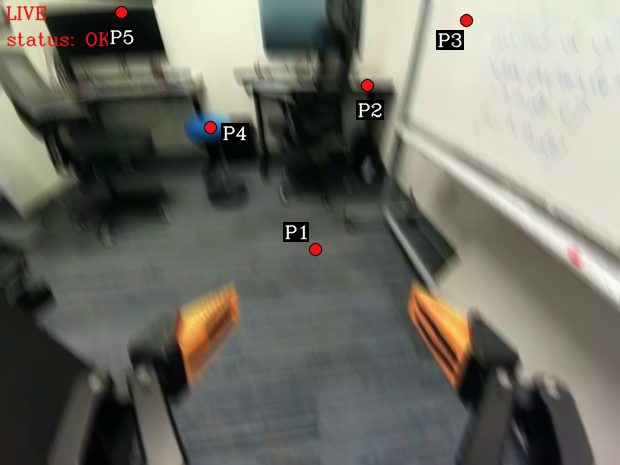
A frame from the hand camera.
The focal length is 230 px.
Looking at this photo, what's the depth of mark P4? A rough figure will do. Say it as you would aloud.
one hundred fifty-two centimetres
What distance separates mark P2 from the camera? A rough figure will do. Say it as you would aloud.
one hundred ninety centimetres
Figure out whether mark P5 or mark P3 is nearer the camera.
mark P3
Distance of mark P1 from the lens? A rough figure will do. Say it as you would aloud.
one hundred forty-nine centimetres
